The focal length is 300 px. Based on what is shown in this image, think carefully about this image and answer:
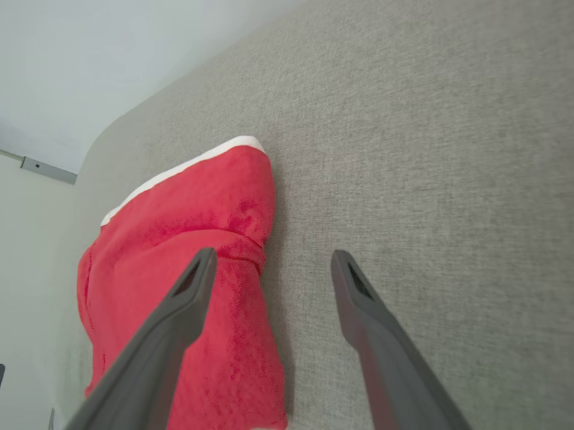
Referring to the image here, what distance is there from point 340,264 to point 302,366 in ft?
0.298

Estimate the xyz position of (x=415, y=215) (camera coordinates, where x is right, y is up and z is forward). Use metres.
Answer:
(0.063, 0.000, 0.147)

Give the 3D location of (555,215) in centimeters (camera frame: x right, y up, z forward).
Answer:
(10.6, 0.0, 11.7)

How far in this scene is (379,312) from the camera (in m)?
0.080

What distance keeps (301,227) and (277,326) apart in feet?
0.202

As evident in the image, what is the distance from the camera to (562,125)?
12.4 centimetres

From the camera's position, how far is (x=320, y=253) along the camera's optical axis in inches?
6.77

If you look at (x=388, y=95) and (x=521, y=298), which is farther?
(x=388, y=95)

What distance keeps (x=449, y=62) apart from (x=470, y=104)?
3.1 centimetres

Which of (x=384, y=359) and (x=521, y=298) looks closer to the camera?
(x=384, y=359)

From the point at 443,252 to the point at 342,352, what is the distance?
70 mm

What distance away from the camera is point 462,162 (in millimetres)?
142

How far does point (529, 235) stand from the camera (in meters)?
0.120

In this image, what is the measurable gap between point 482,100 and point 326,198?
9.2 cm

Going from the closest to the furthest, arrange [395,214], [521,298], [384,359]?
1. [384,359]
2. [521,298]
3. [395,214]

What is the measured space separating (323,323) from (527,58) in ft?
0.543

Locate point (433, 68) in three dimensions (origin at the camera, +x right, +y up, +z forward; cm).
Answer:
(8.2, 8.2, 16.6)

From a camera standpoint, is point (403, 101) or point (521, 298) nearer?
point (521, 298)

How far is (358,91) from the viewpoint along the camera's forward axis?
191 mm

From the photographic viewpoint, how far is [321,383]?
0.154 meters

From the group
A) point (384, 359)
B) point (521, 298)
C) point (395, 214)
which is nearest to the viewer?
point (384, 359)

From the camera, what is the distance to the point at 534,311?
11.3 centimetres

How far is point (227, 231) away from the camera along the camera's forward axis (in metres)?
0.160
